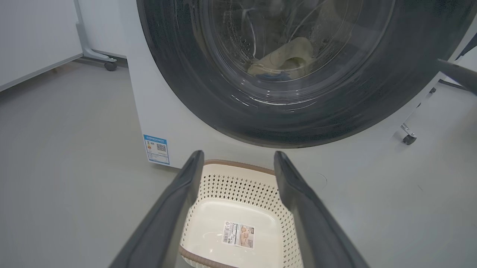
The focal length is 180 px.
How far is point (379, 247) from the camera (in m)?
0.50
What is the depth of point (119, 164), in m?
0.58
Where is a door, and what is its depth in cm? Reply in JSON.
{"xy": [208, 93], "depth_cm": 34.7}
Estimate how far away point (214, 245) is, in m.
0.44
